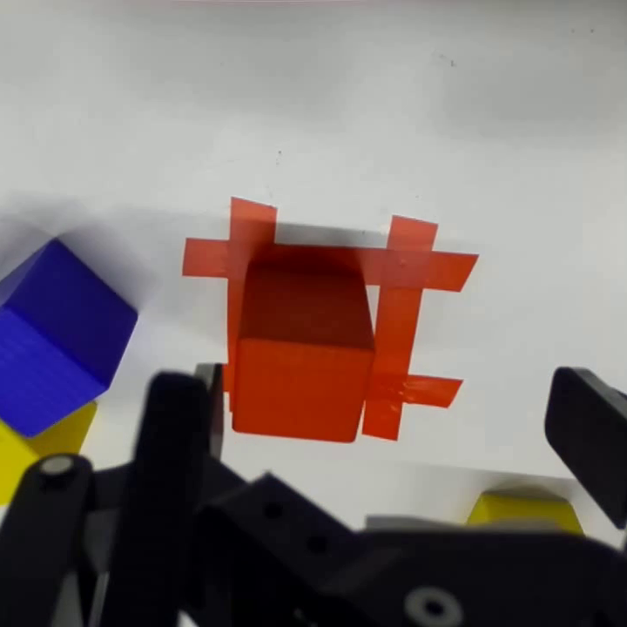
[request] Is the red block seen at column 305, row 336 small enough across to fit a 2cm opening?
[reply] No.
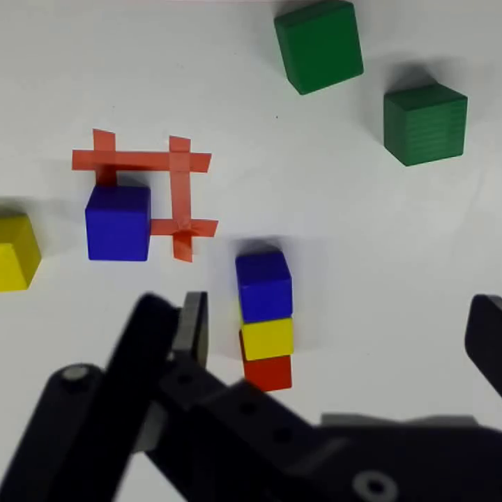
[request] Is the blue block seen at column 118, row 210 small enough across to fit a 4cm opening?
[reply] No.
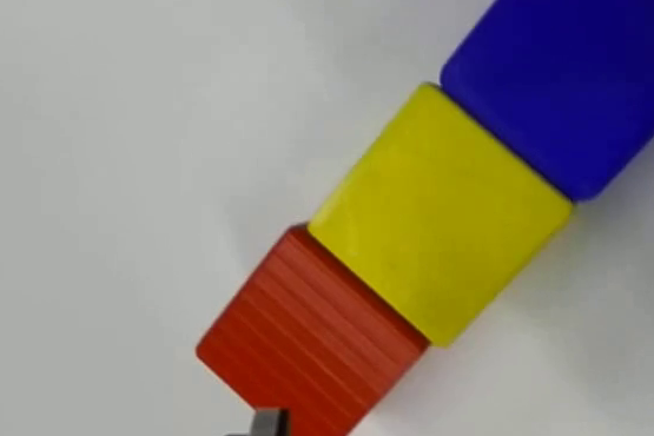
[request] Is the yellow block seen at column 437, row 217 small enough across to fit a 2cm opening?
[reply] No.
